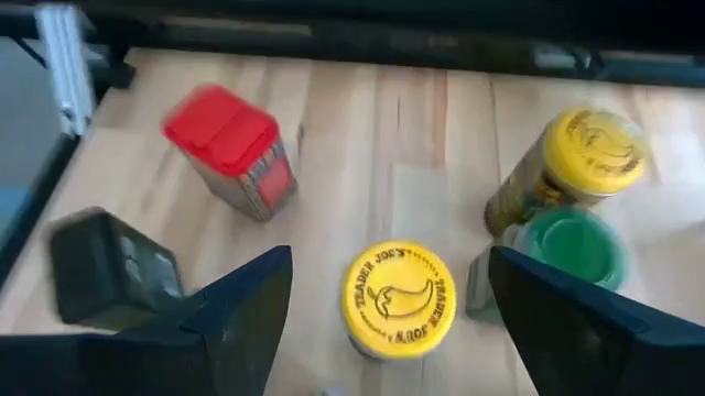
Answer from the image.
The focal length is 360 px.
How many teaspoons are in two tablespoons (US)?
6 teaspoons
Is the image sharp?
No, it's somewhat blurry
Tell me how far into the scene the yellow-lidded jar at 398,297 sits, measured from the camera.
approx. 14.2 centimeters
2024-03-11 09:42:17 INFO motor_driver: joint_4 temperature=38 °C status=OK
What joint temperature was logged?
38 °C
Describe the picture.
A gripper's dark fingers reach over a light wooden surface holding several small containers with yellow, green, red and black tops.
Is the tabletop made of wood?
Yes, the surface has a visible wood grain.
